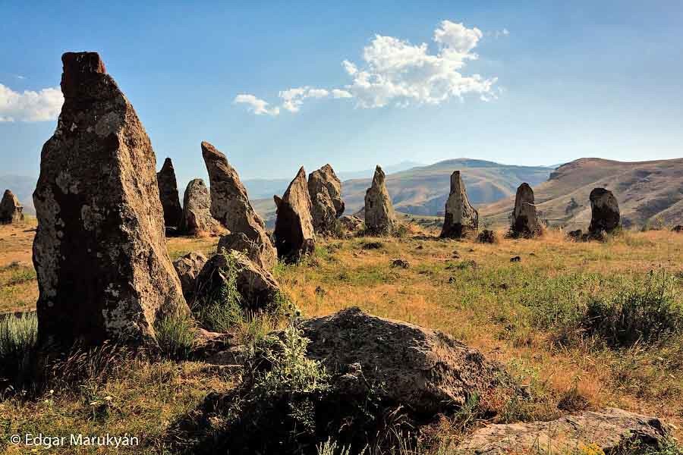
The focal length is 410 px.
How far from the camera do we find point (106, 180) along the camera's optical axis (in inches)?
233

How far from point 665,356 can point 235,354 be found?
6.95 meters

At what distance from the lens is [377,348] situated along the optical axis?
4.46 meters

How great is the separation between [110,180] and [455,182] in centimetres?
2151

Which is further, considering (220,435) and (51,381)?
(51,381)

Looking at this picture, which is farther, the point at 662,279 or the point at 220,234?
the point at 220,234

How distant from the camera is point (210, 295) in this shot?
800 centimetres

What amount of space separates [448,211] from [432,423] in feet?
67.7

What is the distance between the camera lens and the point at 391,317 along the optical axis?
8641 millimetres

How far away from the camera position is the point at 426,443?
13.0 feet

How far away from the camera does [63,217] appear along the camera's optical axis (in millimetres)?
5887

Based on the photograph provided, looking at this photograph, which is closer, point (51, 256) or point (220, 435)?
point (220, 435)

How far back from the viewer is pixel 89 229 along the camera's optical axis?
5.82m

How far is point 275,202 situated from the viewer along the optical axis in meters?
17.5

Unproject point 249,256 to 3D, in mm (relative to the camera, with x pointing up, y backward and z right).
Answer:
(-768, -10867, -2425)

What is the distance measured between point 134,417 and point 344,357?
93.8 inches

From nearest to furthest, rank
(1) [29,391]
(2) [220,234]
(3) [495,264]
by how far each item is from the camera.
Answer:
1. (1) [29,391]
2. (3) [495,264]
3. (2) [220,234]

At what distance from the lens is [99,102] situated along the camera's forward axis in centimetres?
622

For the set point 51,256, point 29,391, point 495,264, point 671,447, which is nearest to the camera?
point 671,447

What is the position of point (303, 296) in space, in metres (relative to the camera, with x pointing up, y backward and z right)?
(-1.74, -10.45, -0.95)

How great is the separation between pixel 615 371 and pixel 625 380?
0.25 metres

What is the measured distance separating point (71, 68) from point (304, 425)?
612 centimetres

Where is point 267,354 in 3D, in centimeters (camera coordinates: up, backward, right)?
(-151, -489, -88)
